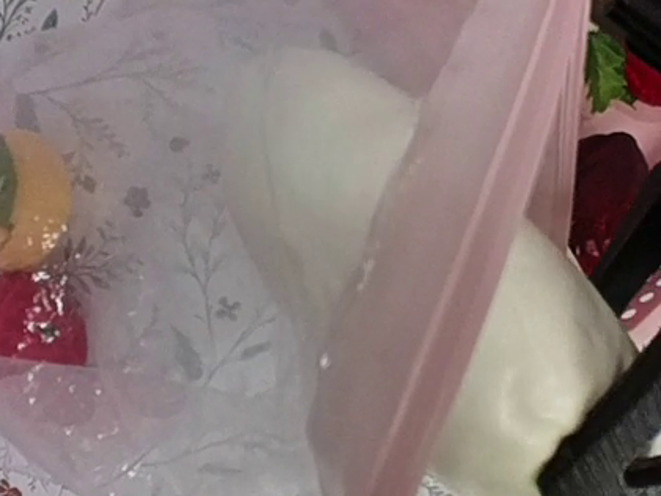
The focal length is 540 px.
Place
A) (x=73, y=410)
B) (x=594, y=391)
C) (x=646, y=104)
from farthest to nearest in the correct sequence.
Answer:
1. (x=646, y=104)
2. (x=73, y=410)
3. (x=594, y=391)

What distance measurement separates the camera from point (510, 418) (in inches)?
3.38

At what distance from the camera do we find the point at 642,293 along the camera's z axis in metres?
0.252

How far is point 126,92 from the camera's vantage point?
291 mm

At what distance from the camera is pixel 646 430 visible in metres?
0.076

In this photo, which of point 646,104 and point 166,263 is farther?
point 646,104

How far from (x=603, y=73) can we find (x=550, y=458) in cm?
27.5

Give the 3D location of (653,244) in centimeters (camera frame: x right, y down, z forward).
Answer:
(8.4, 0.0, 12.2)

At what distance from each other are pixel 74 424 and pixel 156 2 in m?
0.257

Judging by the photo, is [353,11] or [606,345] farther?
[353,11]

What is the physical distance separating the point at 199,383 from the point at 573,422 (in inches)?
9.60

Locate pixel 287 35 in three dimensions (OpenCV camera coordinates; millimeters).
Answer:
(-27, -125, 301)

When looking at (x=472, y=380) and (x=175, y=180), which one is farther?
(x=175, y=180)

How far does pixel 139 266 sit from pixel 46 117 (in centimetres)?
10.8

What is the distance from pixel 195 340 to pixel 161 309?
0.086 feet

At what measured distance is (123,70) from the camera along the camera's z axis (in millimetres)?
291

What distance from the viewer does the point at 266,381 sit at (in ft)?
0.976

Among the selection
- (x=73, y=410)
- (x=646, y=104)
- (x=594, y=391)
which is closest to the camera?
(x=594, y=391)

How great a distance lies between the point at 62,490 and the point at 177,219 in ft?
0.607

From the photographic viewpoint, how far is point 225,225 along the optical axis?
296mm

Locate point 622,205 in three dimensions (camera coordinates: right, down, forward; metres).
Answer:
(0.149, -0.021, 0.246)

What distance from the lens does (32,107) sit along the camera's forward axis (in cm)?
28.5

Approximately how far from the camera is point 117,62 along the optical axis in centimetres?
29.0
